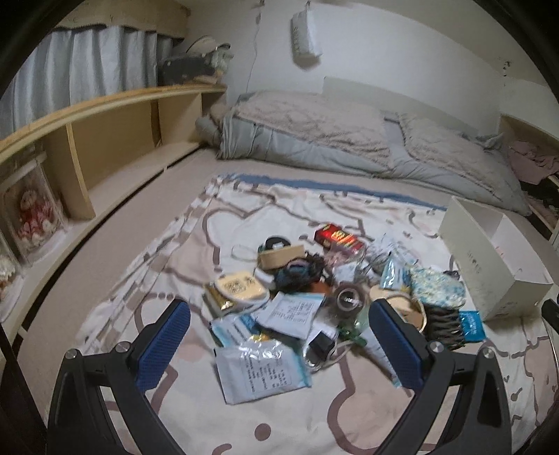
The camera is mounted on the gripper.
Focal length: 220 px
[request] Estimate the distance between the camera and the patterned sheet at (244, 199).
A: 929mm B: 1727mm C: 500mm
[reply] C
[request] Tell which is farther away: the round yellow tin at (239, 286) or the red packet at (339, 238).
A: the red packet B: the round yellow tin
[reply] A
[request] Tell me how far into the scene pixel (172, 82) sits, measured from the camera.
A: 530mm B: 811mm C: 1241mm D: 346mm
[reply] B
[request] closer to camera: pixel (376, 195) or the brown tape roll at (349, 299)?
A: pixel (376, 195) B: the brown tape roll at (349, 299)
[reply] B
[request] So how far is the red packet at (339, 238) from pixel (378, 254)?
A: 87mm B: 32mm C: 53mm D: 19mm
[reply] A
